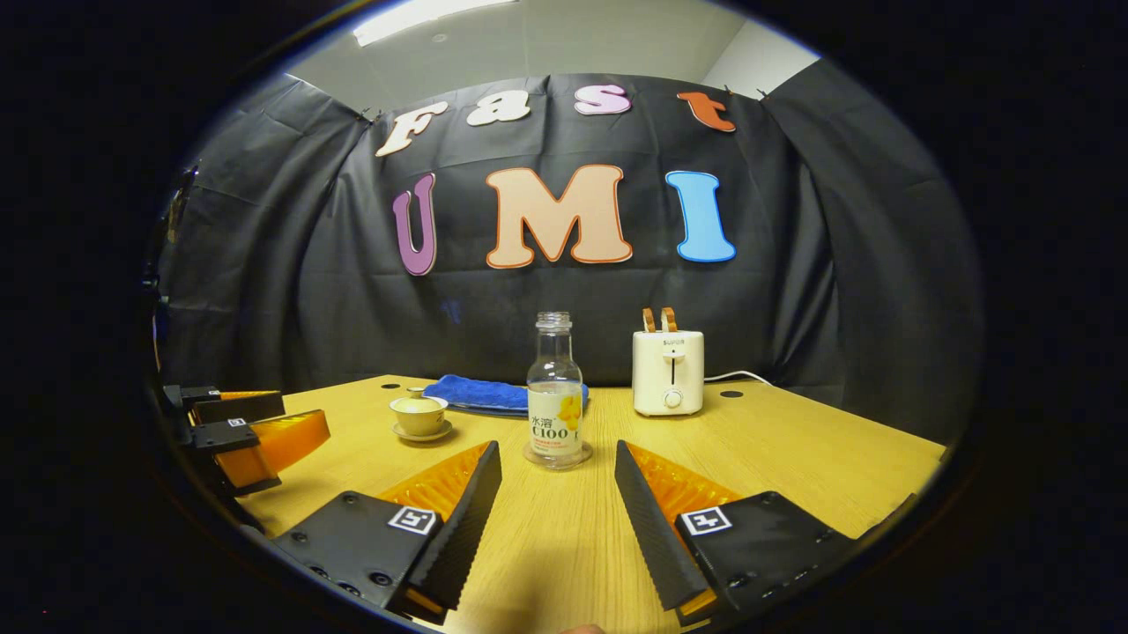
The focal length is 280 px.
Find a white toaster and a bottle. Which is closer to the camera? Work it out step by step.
White toaster: pixel (668, 372), depth ≈ 48.2 cm
Bottle: pixel (555, 396), depth ≈ 31.5 cm
Depths: 31.5 < 48.2
Closer: bottle
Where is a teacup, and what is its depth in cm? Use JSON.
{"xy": [419, 414], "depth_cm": 36.8}
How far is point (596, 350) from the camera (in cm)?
73.0
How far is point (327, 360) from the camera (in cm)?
66.3
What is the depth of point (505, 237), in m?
0.743
